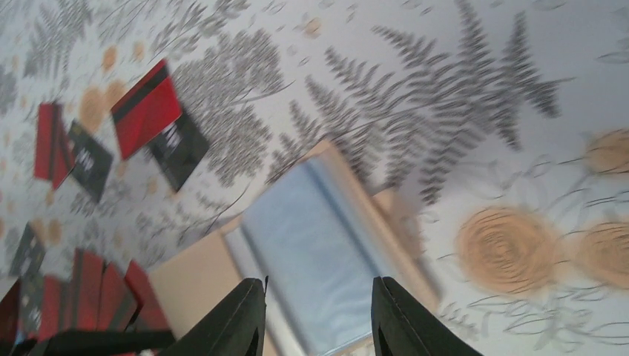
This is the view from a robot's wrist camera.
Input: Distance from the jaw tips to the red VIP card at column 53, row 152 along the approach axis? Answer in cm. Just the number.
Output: 24.5
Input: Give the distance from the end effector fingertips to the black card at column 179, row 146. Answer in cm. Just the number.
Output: 19.5
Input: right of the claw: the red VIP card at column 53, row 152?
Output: Nope.
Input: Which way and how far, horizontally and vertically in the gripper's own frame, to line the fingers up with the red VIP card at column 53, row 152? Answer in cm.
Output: 29.5 to the left, 4.8 down
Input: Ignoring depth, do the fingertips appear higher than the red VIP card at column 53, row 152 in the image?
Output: Nope.
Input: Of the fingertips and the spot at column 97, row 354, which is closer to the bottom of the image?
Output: The spot at column 97, row 354.
